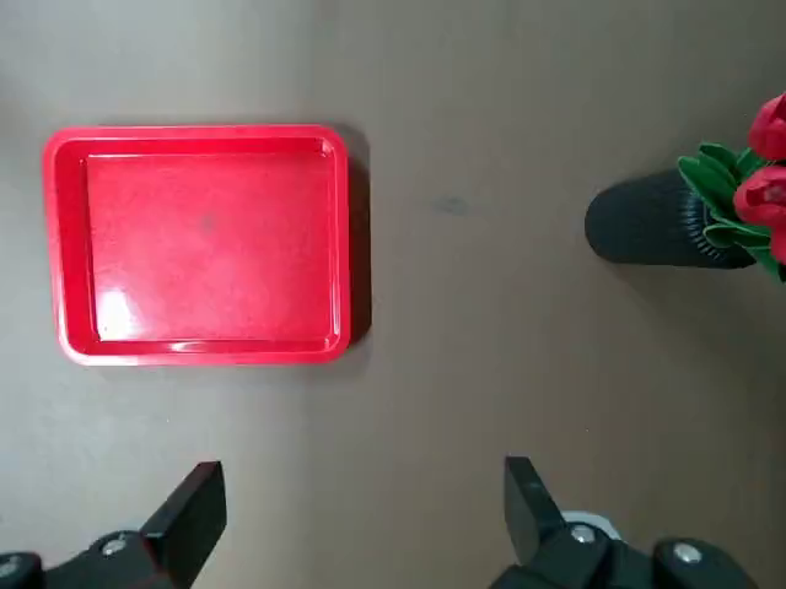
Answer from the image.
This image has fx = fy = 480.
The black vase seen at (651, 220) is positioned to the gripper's right.
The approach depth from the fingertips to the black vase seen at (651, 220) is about 28.3 centimeters.
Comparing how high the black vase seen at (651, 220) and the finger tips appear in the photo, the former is higher.
